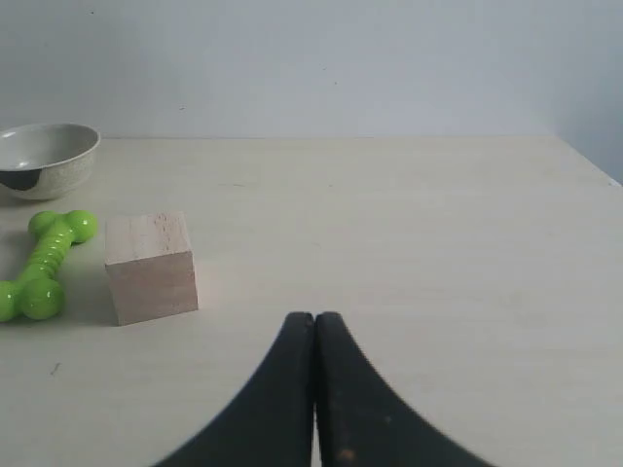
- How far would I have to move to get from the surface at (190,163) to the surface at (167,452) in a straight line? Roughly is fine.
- 0.39 m.
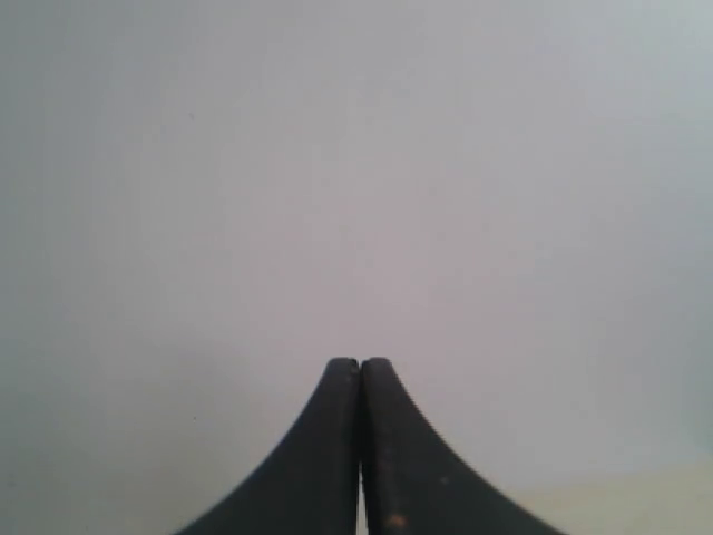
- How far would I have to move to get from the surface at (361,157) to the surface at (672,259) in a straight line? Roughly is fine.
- 0.39 m.
